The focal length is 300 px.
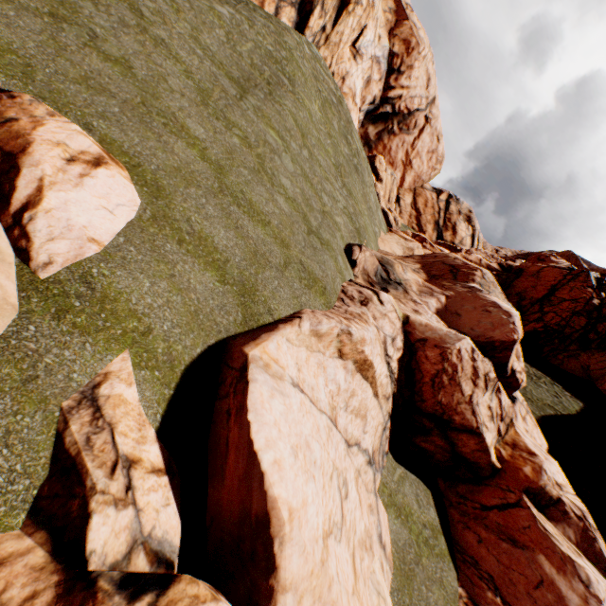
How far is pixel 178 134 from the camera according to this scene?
358 inches

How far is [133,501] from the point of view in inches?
151

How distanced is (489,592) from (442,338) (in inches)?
329

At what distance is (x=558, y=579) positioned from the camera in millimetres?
9891

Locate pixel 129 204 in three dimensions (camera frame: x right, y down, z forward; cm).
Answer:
(-371, -209, 647)

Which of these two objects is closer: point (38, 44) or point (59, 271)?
point (59, 271)

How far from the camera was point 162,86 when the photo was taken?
9820 mm

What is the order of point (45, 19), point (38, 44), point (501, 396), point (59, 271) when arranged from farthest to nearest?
point (501, 396), point (45, 19), point (38, 44), point (59, 271)

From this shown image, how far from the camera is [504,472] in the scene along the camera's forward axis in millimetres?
12297

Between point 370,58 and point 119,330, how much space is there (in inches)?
1825

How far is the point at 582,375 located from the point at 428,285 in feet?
71.6

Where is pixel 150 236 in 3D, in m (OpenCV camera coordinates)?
(-3.24, -1.42, 6.43)

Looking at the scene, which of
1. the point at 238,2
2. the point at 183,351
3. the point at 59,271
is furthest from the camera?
the point at 238,2

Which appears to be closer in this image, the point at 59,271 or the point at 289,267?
the point at 59,271

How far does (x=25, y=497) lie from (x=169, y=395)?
2.13m

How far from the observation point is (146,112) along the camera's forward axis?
28.1 ft

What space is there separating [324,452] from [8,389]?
18.0 feet

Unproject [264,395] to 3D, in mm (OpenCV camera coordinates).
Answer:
(-705, 1698, 5574)

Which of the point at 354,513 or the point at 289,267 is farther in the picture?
the point at 289,267

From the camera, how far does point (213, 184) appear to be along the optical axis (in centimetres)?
914

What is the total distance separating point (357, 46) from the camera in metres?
35.4

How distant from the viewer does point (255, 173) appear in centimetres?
1136

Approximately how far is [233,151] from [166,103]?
8.02 feet
